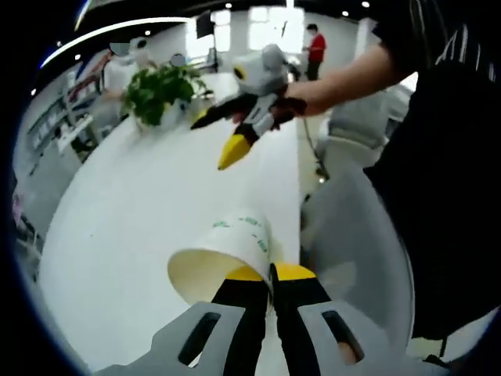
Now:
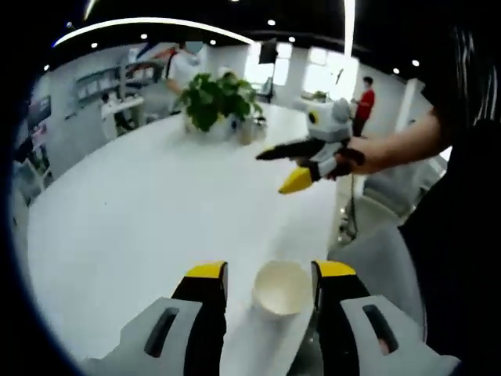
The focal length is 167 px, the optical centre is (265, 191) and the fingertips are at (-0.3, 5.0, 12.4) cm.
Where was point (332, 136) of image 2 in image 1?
[264, 89]
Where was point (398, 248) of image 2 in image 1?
[366, 194]
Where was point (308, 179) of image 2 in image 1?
[245, 145]
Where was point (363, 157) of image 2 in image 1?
[304, 102]
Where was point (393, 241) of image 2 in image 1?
[359, 186]
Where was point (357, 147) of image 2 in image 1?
[295, 94]
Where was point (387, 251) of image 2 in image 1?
[356, 196]
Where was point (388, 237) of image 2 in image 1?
[354, 182]
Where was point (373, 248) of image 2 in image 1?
[342, 192]
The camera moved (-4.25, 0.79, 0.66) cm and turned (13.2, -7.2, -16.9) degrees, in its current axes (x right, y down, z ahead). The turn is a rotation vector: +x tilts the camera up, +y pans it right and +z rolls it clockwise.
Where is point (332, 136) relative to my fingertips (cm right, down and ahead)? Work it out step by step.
In image 1: (264, 89)
Lens distortion: too large to triangulate
Depth by eye ≈ 25.5 cm
Right of the camera ≈ 11.3 cm
Down from the camera ≈ -9.2 cm
From the fingertips = (right, down, depth) − fingertips = (11.3, -9.2, 25.5) − (-0.3, 5.0, 12.4) = (11.6, -14.2, 13.1) cm
Between the fingers? no
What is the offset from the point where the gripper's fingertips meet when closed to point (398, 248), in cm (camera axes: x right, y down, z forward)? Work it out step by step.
In image 1: (366, 194)
Lens distortion: too large to triangulate
Depth by eye ≈ 19.4 cm
Right of the camera ≈ 21.7 cm
Down from the camera ≈ 9.3 cm
From the fingertips = (right, down, depth) − fingertips = (21.7, 9.3, 19.4) − (-0.3, 5.0, 12.4) = (22.0, 4.3, 7.0) cm
Between the fingers? no
